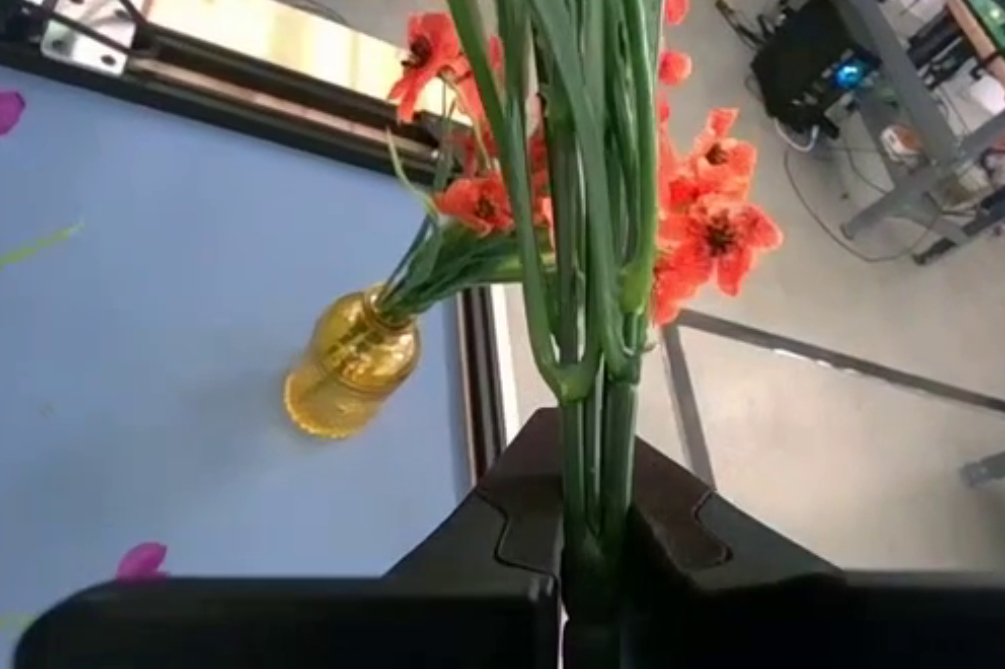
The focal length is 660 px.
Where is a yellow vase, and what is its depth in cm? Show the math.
Location: (357, 359)
Endpoints: (312, 335), (386, 398)
Size in pixels = sqrt((386 - 312)^2 + (398 - 335)^2) = 97 px
Actual size ≈ 5.7 cm
Depth = focal length * actual size / size in pixels = 660 * 5.7 / 97 = 38.8 cm
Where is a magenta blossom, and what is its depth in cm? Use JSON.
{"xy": [142, 560], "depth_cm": 36.1}
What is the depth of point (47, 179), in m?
0.44
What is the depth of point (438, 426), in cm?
49.7
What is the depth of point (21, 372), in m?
0.38
